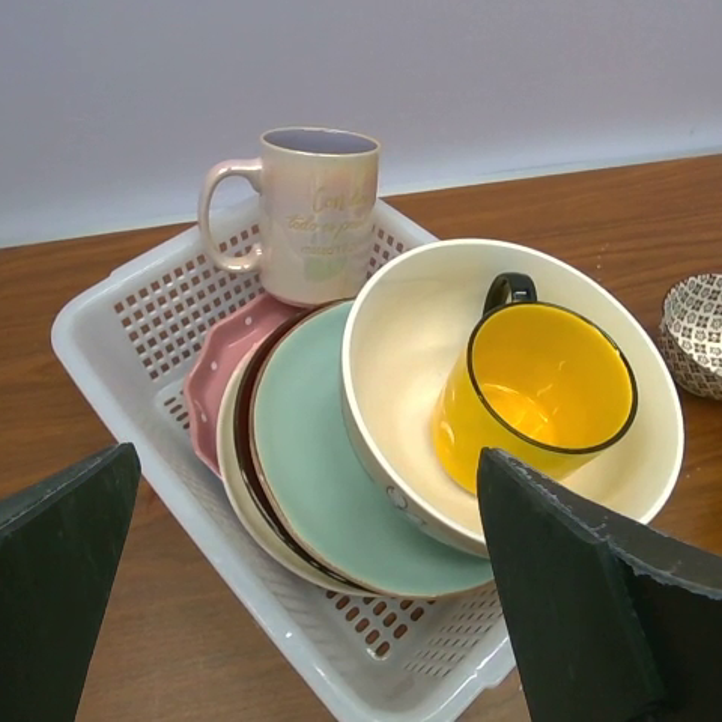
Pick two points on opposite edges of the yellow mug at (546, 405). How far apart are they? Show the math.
Real span ~ 8.3 cm
Endpoints: (456, 364), (618, 439)
Span in the image = sqrt((618 - 456)**2 + (439 - 364)**2) = 179 px
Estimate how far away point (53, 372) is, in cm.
49.6
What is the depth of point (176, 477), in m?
0.33
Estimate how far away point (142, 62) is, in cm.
50.6
